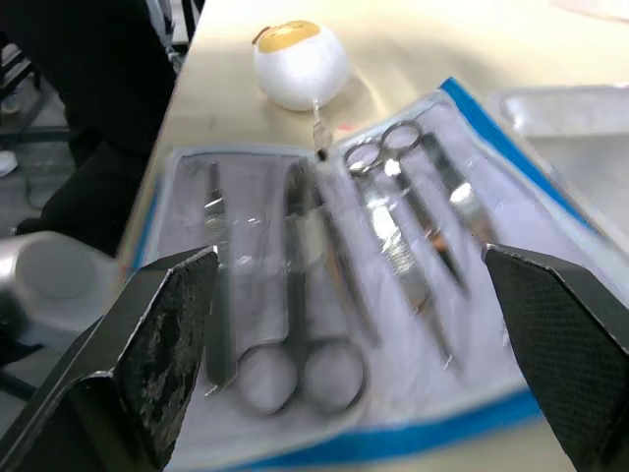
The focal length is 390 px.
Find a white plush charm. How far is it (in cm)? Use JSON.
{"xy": [302, 68], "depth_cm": 26.2}
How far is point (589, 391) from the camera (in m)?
0.063
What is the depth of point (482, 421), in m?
0.118
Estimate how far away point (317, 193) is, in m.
0.203
